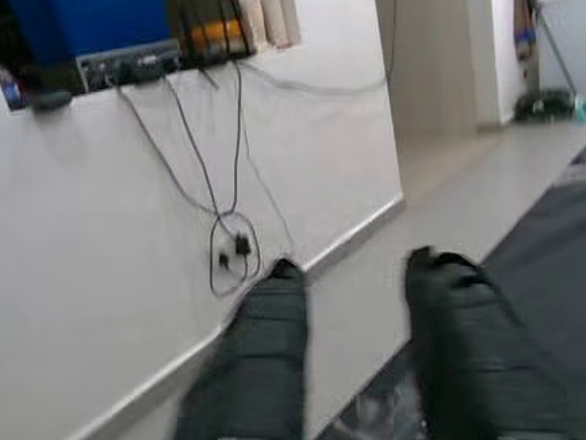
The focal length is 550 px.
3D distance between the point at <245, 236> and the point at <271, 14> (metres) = 0.71
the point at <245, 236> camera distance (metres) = 1.71
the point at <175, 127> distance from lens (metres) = 1.49
